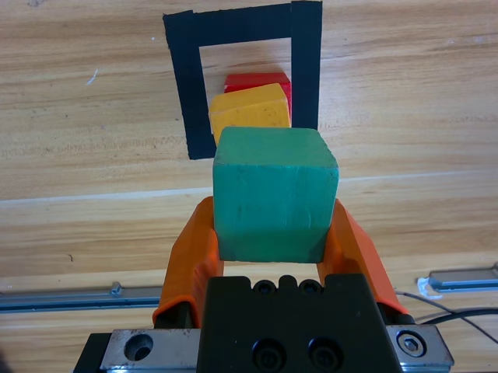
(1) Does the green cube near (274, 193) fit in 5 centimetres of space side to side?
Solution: Yes
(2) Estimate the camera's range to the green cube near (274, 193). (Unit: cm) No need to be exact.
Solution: 10 centimetres
